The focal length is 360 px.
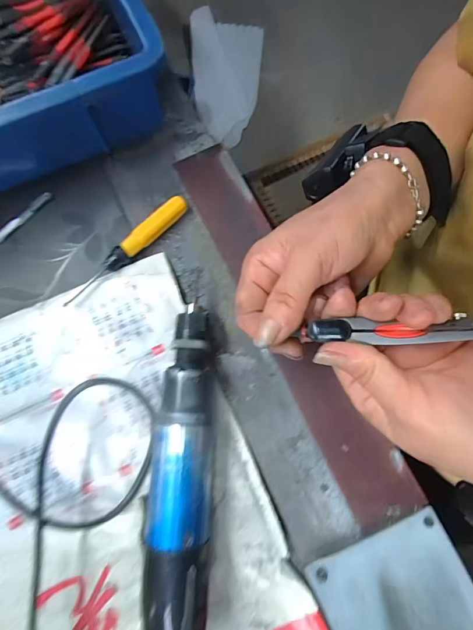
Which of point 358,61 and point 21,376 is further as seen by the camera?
point 358,61

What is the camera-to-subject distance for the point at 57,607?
0.242 m

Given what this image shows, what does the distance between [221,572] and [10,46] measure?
1.311ft

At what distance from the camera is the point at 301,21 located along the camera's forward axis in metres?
1.413

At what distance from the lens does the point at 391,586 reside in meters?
0.234

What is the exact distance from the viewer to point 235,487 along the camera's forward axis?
0.839ft

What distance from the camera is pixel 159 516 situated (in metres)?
0.216

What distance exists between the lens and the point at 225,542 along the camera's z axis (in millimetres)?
250

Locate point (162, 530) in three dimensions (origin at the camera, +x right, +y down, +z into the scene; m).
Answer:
(-0.044, 0.127, 0.214)

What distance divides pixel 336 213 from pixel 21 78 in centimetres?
24.7

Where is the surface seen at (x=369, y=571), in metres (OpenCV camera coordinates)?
(0.086, 0.166, 0.234)

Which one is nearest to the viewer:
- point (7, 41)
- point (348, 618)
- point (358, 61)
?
point (348, 618)

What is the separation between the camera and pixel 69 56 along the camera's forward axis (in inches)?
10.86

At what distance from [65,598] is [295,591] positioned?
0.504ft

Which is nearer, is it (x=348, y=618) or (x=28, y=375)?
(x=348, y=618)

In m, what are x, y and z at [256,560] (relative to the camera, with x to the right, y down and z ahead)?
(0.013, 0.166, 0.246)

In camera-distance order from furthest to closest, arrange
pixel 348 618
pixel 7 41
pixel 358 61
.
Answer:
pixel 358 61 > pixel 7 41 > pixel 348 618

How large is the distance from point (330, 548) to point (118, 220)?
0.975ft

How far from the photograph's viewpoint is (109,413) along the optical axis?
26.9 centimetres

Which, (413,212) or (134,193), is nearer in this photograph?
(413,212)

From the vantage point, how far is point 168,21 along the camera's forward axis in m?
1.345

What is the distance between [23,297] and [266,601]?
0.286m

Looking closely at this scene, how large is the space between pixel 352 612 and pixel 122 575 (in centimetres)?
15.2
